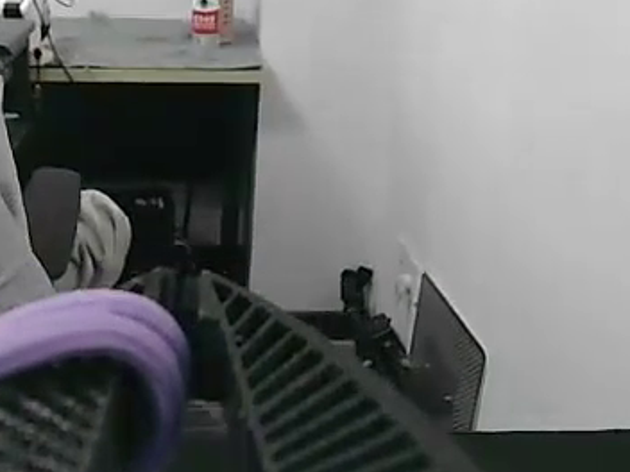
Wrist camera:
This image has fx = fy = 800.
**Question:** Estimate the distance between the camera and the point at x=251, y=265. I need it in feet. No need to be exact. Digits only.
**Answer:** 6

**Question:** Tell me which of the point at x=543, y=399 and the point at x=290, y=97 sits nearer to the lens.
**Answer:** point at x=543, y=399

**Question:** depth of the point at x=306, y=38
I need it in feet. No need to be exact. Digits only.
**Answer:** 5

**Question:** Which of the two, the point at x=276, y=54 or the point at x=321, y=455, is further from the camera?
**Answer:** point at x=276, y=54

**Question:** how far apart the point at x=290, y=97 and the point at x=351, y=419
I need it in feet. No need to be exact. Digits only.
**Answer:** 5

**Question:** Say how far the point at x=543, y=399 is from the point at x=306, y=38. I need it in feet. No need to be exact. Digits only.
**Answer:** 3

